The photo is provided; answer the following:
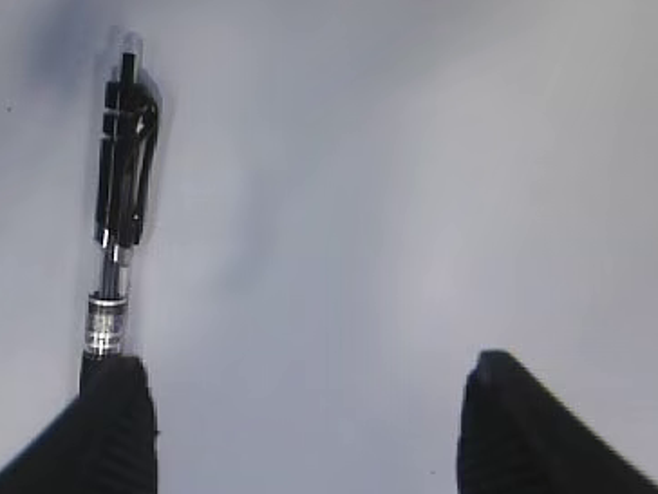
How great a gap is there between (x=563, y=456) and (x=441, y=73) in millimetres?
182

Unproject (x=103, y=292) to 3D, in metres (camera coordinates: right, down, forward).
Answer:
(-0.069, 0.014, 0.271)

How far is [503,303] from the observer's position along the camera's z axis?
273 mm

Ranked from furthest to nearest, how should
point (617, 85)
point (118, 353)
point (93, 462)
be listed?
1. point (118, 353)
2. point (617, 85)
3. point (93, 462)

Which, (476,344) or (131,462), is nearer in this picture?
(131,462)

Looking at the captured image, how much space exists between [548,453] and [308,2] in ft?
0.621

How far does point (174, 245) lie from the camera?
275mm

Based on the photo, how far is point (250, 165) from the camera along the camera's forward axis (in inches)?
10.52

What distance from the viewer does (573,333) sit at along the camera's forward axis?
27.4 cm

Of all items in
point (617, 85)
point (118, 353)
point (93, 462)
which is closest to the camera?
point (93, 462)

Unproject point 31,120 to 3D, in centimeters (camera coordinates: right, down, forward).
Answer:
(-9.1, -3.9, 26.7)

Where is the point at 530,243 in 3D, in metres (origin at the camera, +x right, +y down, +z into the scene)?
(0.060, -0.001, 0.268)

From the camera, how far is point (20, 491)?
0.084m

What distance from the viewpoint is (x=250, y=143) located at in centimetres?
26.6

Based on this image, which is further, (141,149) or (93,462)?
(141,149)

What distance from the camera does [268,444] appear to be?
0.289 metres

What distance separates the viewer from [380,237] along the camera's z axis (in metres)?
0.271

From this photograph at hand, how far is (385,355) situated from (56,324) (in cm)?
10.5

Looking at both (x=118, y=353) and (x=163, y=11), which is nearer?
(x=163, y=11)

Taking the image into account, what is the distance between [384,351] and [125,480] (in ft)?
0.598

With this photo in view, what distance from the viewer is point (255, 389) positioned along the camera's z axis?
285 mm

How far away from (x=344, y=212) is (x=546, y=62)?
0.074 m

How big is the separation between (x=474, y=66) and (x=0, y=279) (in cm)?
16.1
